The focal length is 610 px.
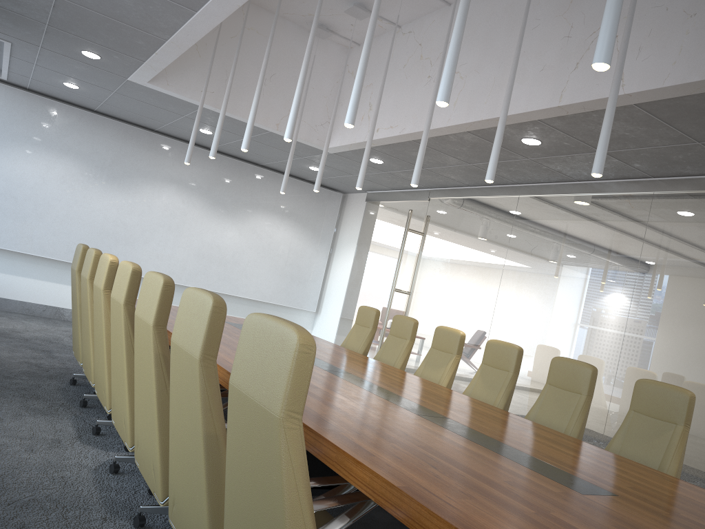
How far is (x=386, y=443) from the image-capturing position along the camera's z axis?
2.81m

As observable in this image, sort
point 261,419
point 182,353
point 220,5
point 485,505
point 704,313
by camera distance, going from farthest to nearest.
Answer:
point 704,313 → point 220,5 → point 182,353 → point 485,505 → point 261,419

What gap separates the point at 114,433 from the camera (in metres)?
4.92

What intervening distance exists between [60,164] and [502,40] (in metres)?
7.27

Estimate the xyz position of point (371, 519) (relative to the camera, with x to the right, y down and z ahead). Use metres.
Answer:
(0.13, 1.81, 4.33)

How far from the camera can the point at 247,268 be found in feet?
38.0

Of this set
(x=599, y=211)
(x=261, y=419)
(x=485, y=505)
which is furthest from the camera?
(x=599, y=211)

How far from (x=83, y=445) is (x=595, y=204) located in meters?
6.04

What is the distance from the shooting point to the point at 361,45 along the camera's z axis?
28.4ft

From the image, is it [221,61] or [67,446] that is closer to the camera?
[67,446]

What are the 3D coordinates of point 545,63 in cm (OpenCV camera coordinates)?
(174, -181, 550)

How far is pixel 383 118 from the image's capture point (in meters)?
7.70

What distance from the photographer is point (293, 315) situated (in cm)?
1238

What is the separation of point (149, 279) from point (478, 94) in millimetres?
4154

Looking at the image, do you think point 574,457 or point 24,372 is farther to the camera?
point 24,372

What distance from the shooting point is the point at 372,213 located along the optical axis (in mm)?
11571

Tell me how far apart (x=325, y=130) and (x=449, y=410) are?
5606 mm

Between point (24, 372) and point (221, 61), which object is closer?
point (24, 372)

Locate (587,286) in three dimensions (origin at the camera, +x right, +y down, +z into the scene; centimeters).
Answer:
(277, 26, 719)

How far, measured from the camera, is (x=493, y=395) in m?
5.58

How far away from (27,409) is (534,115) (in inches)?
200

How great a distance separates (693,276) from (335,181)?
678 centimetres

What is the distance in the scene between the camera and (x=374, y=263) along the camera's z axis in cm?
1114
